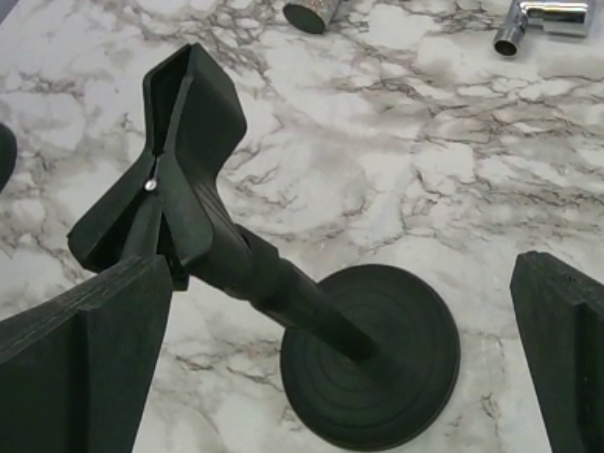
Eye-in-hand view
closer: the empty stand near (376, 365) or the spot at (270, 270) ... The spot at (270, 270)
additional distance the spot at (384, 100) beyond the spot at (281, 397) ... 5.8 cm
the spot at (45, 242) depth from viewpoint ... 52.0 cm
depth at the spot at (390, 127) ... 43.2 cm
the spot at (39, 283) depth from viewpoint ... 50.4 cm
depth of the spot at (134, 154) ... 52.2 cm
